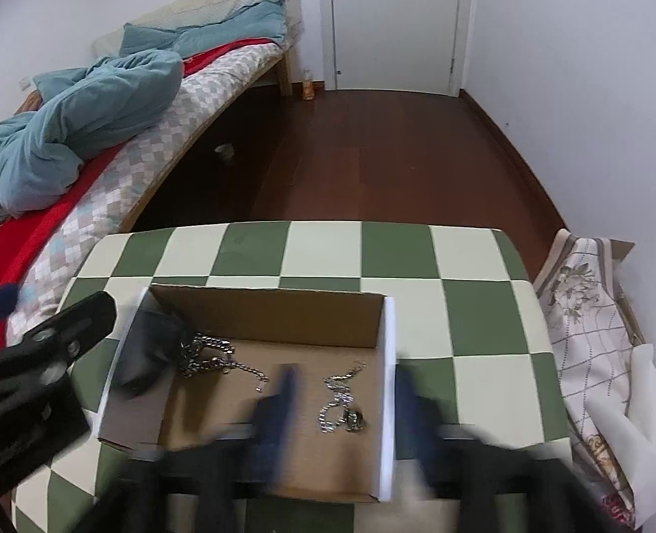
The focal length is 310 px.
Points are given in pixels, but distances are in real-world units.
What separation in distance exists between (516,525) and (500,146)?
1.675 meters

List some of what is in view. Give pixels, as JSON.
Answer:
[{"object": "silver chain", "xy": [343, 402]}, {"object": "box", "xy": [388, 380]}]

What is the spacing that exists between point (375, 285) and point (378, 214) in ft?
2.581

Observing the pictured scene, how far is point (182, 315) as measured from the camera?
228 millimetres

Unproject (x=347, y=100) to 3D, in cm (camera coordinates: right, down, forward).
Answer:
(11.4, -108.2, 178.5)

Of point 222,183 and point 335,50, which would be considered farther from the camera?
point 335,50

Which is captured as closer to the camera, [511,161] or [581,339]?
[581,339]

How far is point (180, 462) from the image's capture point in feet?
0.208

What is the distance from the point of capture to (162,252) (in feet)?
1.081

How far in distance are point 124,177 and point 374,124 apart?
1340 millimetres

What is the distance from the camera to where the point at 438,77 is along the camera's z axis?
1.761 meters

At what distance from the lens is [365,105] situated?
5.607ft

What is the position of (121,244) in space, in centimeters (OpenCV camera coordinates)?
(-28.1, -3.6, 35.0)

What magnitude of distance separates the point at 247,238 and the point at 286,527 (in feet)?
0.913

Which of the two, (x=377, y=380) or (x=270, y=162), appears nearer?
(x=377, y=380)

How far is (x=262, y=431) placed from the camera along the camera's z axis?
0.264 feet

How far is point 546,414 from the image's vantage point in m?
0.182

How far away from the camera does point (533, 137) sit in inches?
40.12
